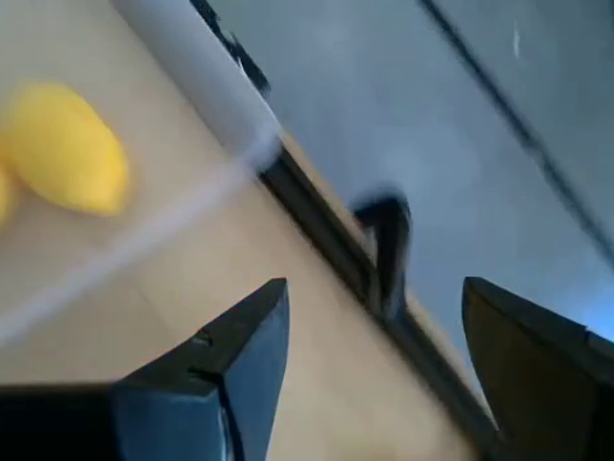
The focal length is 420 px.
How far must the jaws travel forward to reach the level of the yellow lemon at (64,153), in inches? 3.6 in
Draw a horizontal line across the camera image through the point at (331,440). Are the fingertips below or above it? above
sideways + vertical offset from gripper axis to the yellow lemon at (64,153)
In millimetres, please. 132 mm to the left, then 22 mm up
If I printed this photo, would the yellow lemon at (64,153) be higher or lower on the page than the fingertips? higher
